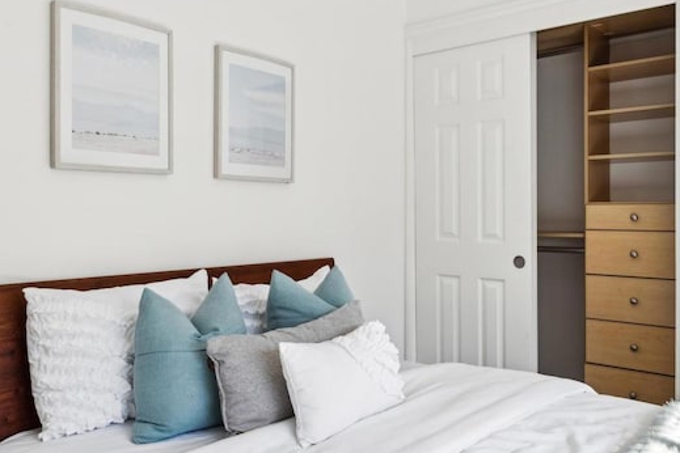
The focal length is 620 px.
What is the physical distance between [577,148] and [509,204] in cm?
80

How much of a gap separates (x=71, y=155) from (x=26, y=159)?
14 centimetres

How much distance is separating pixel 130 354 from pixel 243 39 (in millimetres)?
1421

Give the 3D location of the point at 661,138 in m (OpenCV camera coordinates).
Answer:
(1.73, -0.48, 3.32)

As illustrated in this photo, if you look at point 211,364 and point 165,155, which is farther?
point 165,155

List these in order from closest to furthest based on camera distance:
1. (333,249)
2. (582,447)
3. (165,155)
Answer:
1. (582,447)
2. (165,155)
3. (333,249)

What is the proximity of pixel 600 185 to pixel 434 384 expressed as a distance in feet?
5.88

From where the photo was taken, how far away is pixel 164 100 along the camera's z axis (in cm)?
235

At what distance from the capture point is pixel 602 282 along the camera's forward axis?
304 cm

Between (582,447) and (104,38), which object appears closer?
(582,447)

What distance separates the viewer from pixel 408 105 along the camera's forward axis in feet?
11.8

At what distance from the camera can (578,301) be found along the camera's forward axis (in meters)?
3.74

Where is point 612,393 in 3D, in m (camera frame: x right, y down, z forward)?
(1.34, 0.82, 3.03)

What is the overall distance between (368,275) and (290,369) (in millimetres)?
1659

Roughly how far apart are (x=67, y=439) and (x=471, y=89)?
2543 mm

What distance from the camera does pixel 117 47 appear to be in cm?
219

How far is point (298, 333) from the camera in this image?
2036 mm

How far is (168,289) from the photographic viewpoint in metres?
2.13

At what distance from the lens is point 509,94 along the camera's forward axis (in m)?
3.21

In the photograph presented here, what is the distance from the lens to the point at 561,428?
175 cm

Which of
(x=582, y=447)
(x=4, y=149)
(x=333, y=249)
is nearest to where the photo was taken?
(x=582, y=447)

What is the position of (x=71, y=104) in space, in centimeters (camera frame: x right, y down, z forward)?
(-88, -40, 207)

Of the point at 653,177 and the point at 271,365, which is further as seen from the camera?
the point at 653,177
